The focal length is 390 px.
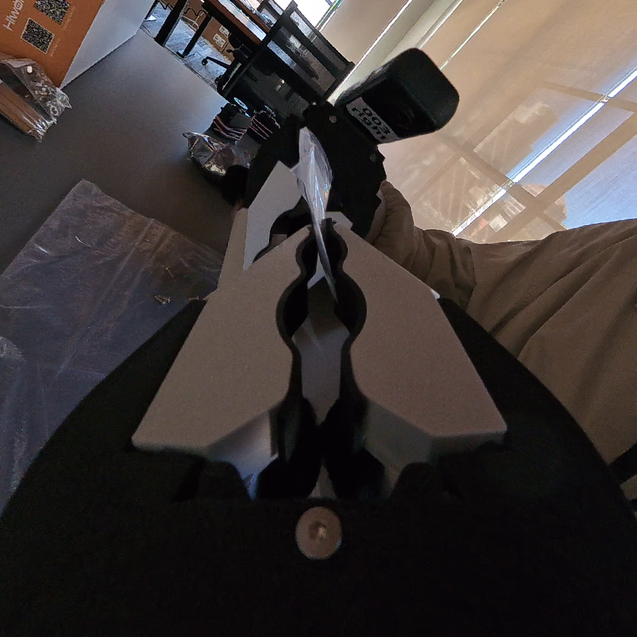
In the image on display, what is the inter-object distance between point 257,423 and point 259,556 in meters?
0.022

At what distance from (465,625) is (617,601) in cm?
2.0

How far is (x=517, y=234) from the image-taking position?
7.061ft

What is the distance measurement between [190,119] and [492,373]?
48.6 centimetres

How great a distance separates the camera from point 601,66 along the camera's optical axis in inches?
83.54

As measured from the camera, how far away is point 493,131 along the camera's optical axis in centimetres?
270.1

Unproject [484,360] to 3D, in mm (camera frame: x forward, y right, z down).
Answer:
(81, 34, 8)

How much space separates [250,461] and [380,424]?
24 millimetres

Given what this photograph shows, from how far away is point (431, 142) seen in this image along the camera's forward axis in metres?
3.388

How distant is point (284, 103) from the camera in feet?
6.938

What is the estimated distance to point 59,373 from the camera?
0.167 m

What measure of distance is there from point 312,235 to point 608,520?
9.3 centimetres

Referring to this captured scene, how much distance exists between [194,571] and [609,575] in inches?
2.04

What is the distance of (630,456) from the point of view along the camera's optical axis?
0.290 meters

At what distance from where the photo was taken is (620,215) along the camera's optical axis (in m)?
1.707

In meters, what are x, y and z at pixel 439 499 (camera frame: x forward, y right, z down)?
(0.061, 0.018, 0.025)

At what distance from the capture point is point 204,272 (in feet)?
0.909

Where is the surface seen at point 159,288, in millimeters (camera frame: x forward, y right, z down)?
(236, -96, -21)
